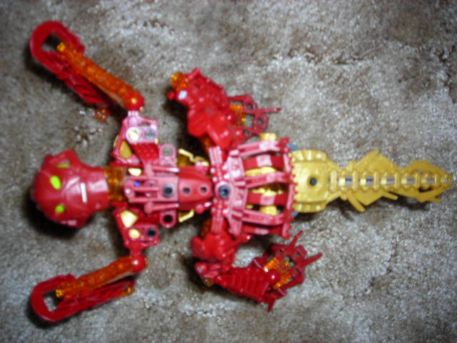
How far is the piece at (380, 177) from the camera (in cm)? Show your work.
Edge pixels: (294, 180), (452, 180)
Actual size ~ 7.9 cm
Apparent size = 452 - 294 = 158 px
Focal length ~ 500 px
Depth = focal length * actual size / apparent size = 500 * 7.9 / 158 = 25.0 cm
